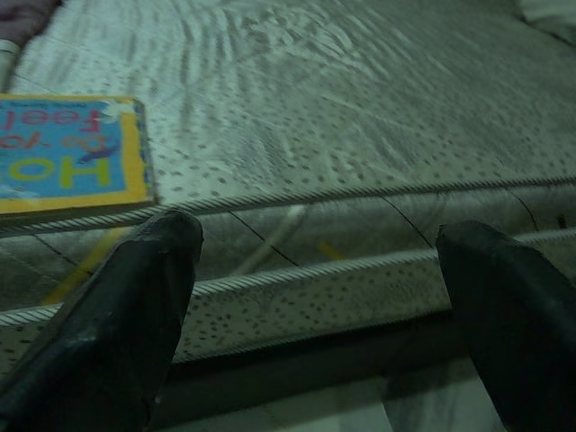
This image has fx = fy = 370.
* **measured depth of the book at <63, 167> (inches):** 11.8
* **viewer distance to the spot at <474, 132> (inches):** 17.8
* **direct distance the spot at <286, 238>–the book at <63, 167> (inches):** 7.6
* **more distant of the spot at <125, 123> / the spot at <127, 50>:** spot at <127, 50>
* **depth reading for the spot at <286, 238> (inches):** 12.6
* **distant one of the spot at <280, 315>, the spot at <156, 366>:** spot at <280, 315>
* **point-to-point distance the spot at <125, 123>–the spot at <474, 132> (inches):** 15.9
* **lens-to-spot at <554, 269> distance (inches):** 2.7
